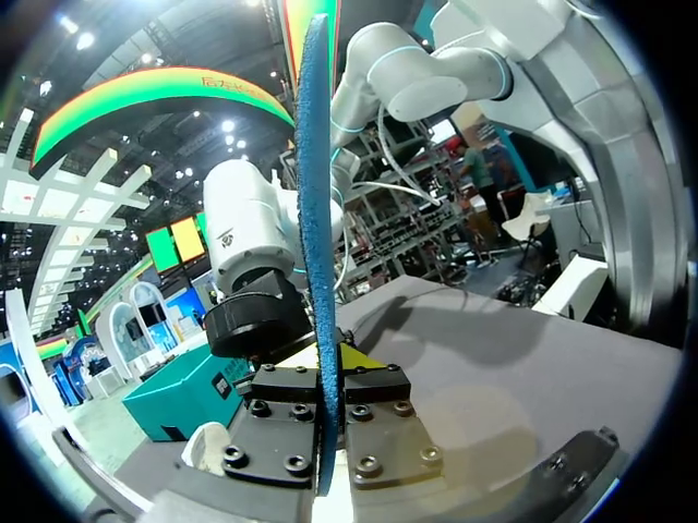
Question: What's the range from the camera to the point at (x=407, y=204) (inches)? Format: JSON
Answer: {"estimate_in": 95.0}

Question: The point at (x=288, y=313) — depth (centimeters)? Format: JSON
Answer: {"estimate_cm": 18.4}

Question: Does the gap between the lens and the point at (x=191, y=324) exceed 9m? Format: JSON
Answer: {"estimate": false}

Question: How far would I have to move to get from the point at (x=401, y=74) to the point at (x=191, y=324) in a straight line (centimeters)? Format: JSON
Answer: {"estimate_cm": 714.1}

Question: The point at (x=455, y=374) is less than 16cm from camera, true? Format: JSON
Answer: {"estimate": false}

